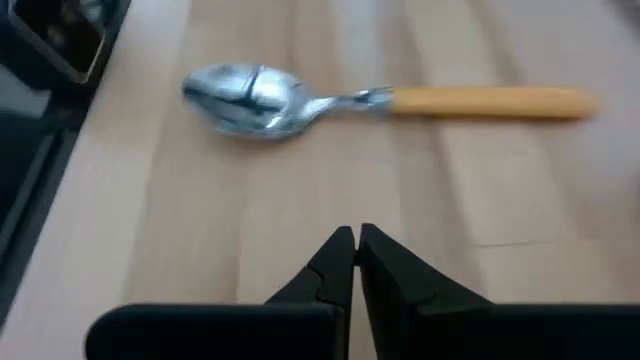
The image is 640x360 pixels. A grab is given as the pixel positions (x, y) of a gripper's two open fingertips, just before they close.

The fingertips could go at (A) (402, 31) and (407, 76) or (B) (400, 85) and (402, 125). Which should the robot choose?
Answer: B

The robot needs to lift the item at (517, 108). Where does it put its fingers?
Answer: [[385, 78], [397, 134]]

